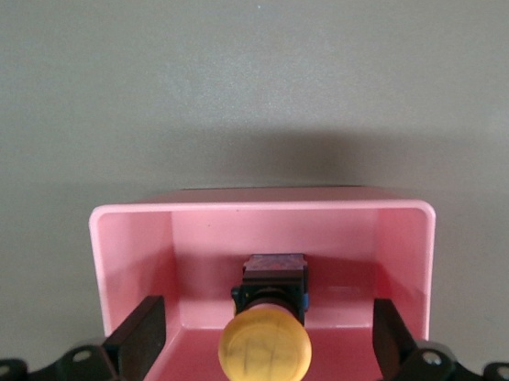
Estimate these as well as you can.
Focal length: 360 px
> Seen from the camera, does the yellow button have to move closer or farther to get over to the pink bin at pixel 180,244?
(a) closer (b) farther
b
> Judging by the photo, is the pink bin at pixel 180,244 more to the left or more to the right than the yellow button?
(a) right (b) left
b
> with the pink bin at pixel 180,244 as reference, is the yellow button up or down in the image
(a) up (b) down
b
